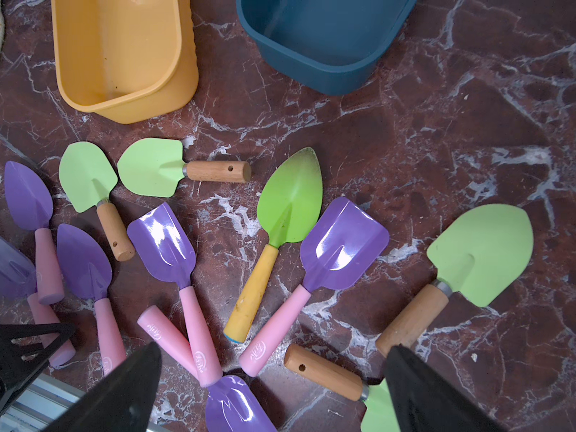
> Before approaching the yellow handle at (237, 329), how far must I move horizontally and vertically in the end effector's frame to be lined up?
3.7 cm to the left, 12.2 cm down.
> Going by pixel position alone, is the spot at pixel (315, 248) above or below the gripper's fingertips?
Above.
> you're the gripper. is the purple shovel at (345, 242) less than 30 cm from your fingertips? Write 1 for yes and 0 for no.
1
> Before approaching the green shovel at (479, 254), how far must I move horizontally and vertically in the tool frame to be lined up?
21.0 cm to the right, 5.4 cm down.
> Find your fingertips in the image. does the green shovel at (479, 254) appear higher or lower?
Higher.
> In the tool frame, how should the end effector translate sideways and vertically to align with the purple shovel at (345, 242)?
7.7 cm to the right, 5.1 cm down.
